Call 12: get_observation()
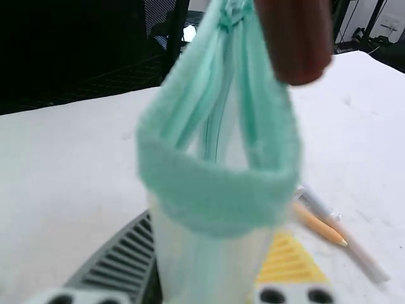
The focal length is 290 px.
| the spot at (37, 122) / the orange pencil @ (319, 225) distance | 378 mm |
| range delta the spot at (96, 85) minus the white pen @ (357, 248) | 305 mm |
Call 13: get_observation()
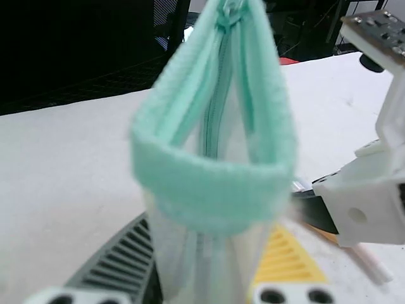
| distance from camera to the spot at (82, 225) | 281 mm |
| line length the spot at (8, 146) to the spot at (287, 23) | 2644 mm |
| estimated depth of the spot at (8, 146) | 355 mm |
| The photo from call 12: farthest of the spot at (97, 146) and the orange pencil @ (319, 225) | the spot at (97, 146) |
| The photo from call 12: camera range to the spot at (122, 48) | 585 mm |
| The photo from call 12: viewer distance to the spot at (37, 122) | 394 mm |
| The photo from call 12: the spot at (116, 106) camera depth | 438 mm |
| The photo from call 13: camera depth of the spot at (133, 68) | 625 mm |
